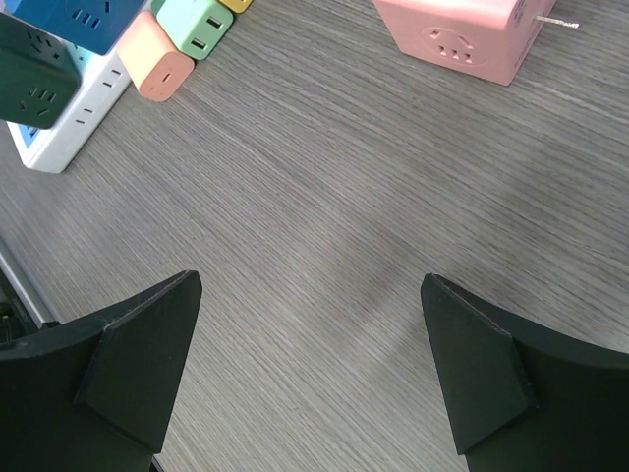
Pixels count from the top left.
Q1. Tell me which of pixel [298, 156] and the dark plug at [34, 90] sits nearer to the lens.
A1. pixel [298, 156]

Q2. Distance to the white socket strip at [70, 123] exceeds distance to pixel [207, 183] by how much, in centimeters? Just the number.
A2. 4.4

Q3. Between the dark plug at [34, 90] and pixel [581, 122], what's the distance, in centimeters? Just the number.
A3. 34.2

